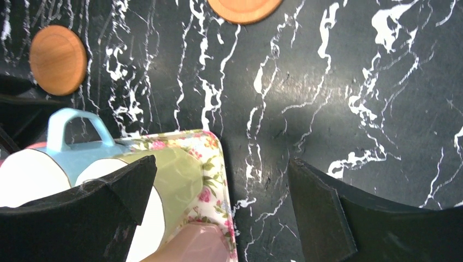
Would cropping away the right half of the photo leave the blue cup in it?
Answer:
yes
If someone wants the gripper to back off from the blue cup, which way, right or left, should they move it in the camera's view?
Answer:
right
